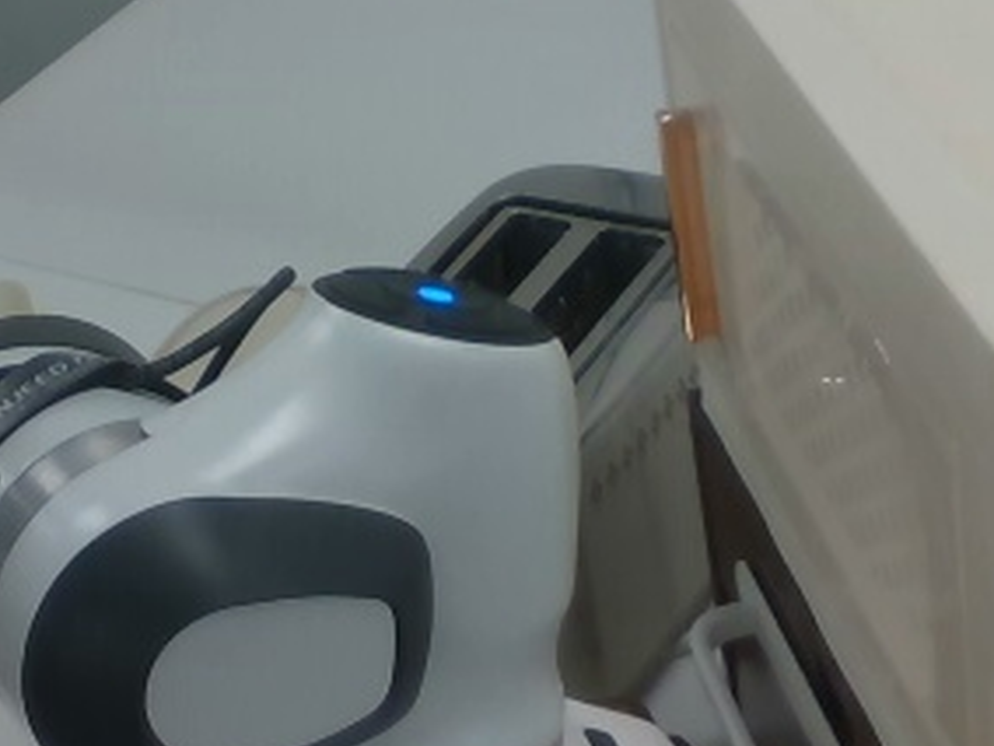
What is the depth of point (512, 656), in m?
0.590
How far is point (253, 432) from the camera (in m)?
0.553
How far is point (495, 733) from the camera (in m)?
0.594
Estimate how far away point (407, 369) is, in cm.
55.8
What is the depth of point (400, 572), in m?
0.554
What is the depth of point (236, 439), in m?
0.552
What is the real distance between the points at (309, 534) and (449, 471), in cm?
4.5
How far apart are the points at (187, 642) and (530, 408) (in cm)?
11.5
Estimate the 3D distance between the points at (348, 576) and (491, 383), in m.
0.065
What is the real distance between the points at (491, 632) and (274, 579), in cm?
8.0
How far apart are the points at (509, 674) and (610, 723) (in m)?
0.082
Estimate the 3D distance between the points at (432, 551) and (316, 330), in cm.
6.6
